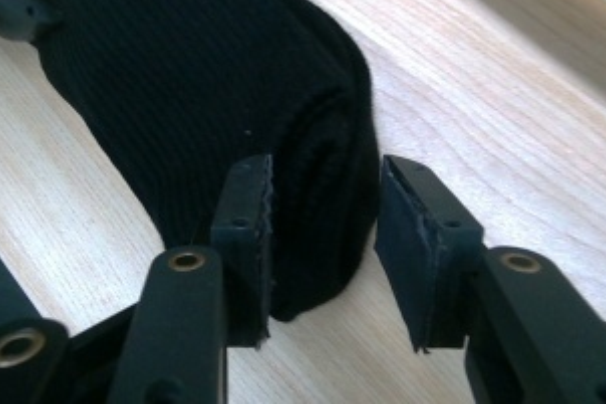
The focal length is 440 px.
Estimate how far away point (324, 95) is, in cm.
11.5
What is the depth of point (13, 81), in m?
0.177
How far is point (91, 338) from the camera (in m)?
0.058
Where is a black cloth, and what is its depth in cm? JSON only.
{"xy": [205, 67], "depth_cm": 13.0}
